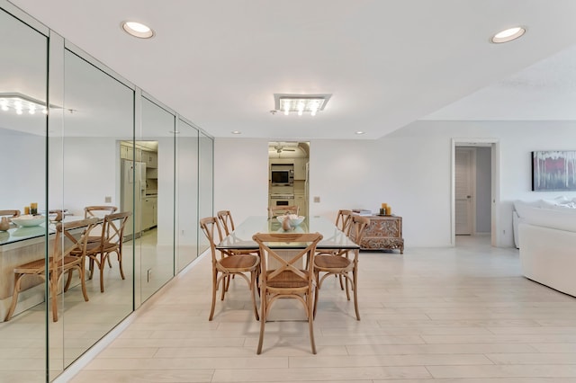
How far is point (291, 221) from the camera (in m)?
3.14
